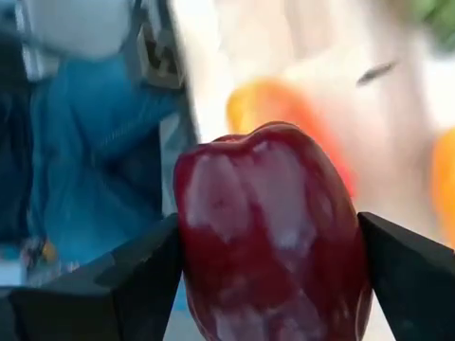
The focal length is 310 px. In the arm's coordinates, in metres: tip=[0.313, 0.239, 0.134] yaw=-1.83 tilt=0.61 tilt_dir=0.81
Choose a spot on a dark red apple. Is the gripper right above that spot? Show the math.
Dark red apple: pixel (266, 237)
Going straight down, the gripper lands at: (269, 223)
Gap right in the image ~ 0.012 m
Gap up in the image ~ 0.003 m
Image right, in the arm's axes = (cos(yaw), sin(yaw)) = (cos(-1.83), sin(-1.83)) = (-0.256, -0.967)
Image up, in the arm's axes = (-sin(yaw), cos(yaw)) = (0.967, -0.256)
Move = gap right * image right + gap up * image up = 0.012 * (-0.256, -0.967) + 0.003 * (0.967, -0.256) = (0.000, -0.012) m
New position = tip + move = (0.313, 0.239) + (0.000, -0.012) = (0.313, 0.227) m
Length of the move = sqrt(0.000**2 + (-0.012)**2) = 0.012 m
Lined up (within 0.02 m)? 0.012 < 0.02, so yes
